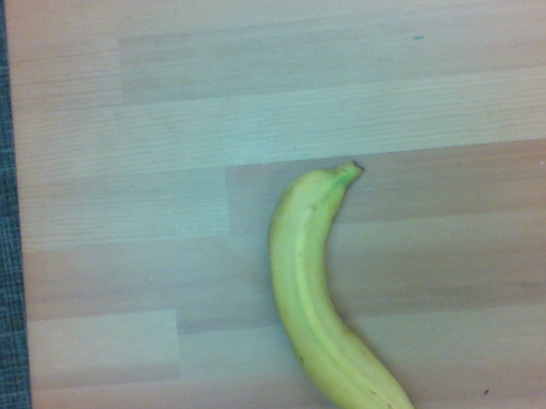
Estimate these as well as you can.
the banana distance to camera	41 centimeters
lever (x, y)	not in frame
